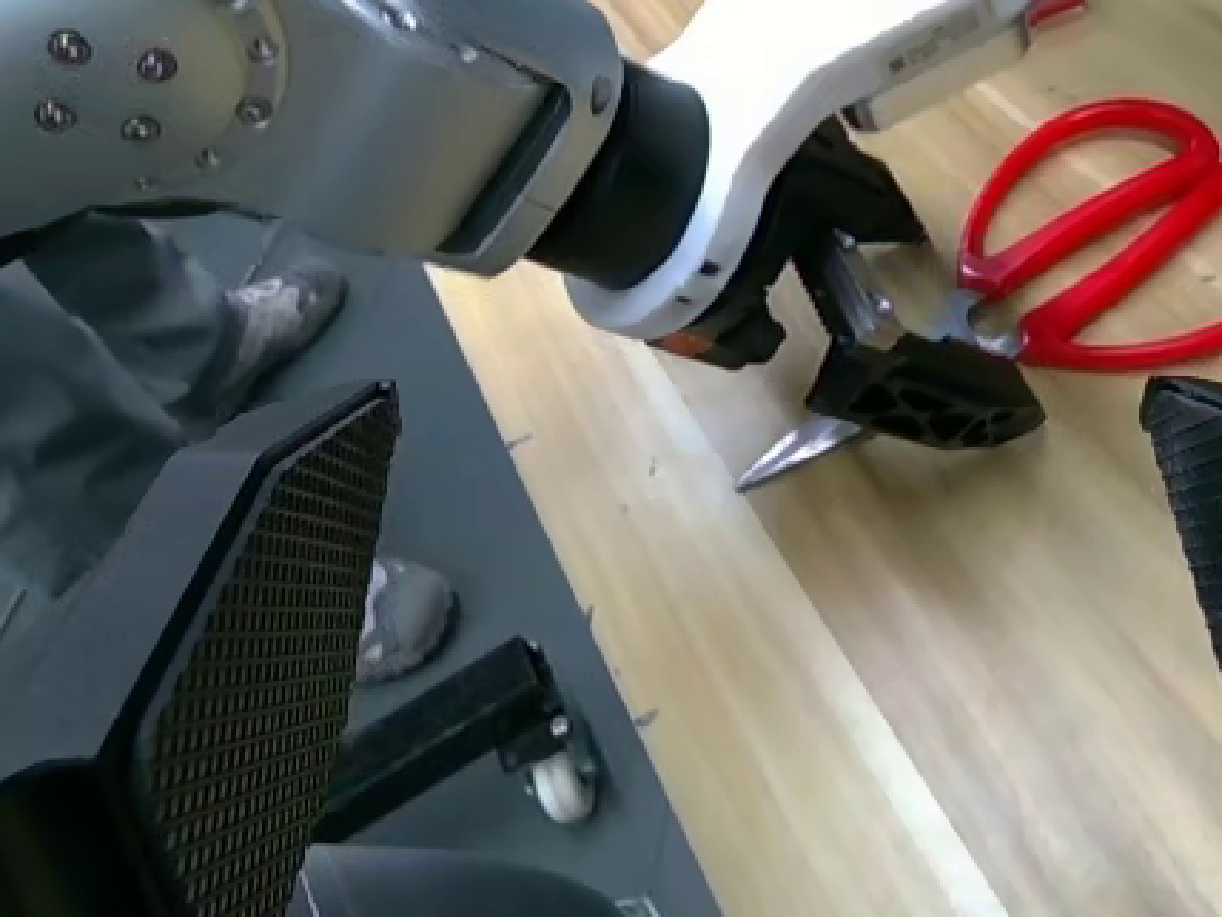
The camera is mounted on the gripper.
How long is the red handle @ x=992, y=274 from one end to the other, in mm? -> 75mm
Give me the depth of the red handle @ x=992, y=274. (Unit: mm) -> 313mm
